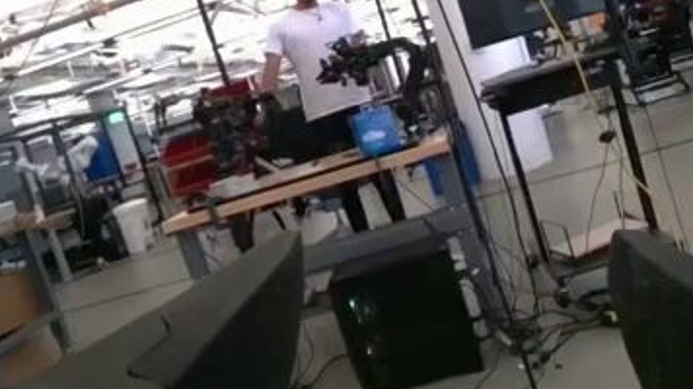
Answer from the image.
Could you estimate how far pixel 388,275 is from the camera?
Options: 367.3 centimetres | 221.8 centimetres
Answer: 221.8 centimetres
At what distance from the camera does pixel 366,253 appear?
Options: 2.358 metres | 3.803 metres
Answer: 2.358 metres
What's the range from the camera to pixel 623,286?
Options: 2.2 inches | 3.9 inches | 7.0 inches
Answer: 3.9 inches
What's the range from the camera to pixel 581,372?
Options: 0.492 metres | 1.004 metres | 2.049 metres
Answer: 2.049 metres
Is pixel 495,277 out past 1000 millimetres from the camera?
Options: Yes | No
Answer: Yes
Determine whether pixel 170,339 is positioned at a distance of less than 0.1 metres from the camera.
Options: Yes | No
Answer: Yes
